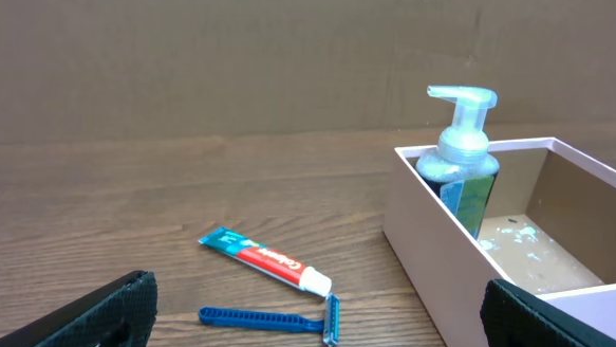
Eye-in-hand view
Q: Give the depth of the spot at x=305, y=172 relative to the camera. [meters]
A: 0.50
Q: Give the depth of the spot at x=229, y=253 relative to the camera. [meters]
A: 0.34
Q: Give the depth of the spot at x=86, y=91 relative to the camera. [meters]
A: 0.55
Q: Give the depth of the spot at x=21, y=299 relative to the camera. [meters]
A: 0.30
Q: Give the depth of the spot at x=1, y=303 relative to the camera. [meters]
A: 0.30
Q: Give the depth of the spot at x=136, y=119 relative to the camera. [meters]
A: 0.58
